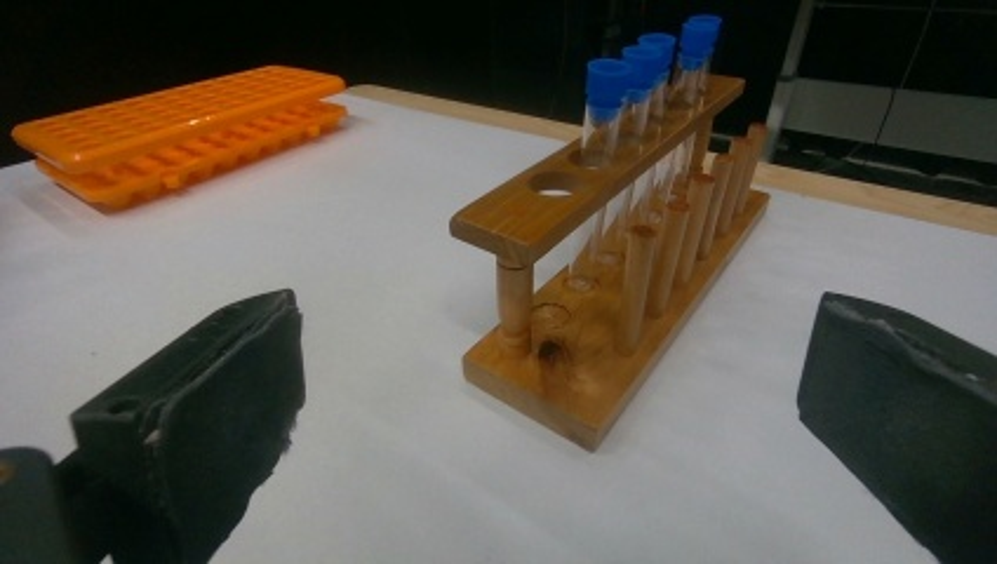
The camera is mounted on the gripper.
The width of the blue cap seen at (x=607, y=81) is 1.5 cm.
